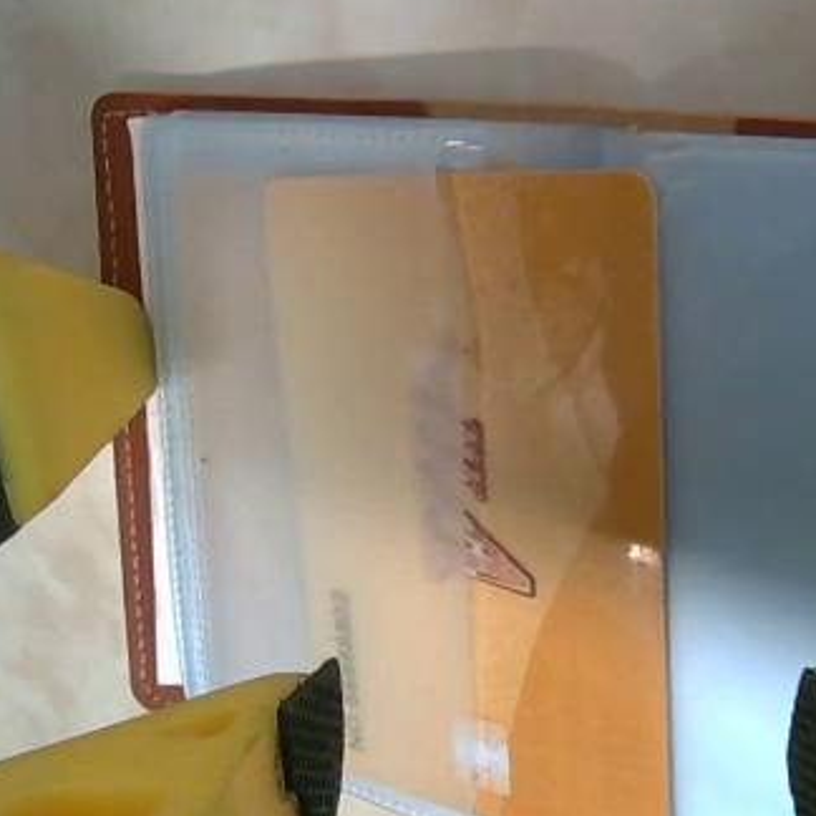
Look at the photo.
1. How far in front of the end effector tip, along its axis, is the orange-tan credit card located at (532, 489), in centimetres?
3 centimeters
